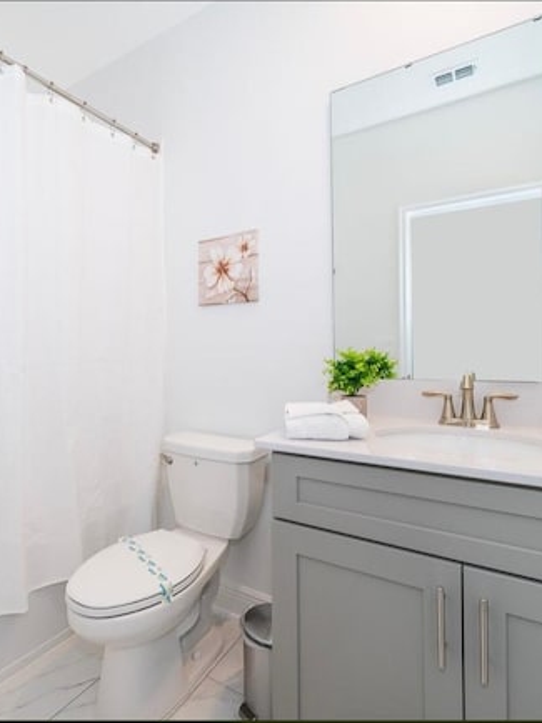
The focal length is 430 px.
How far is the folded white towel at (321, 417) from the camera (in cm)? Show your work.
Opposite edges: (284, 420), (368, 420)
Physical size ~ 21.6 cm
Size in pixels = 368 - 284 = 84 px
Distance = focal length * physical size / size in pixels = 430 * 21.6 / 84 = 110.6 cm
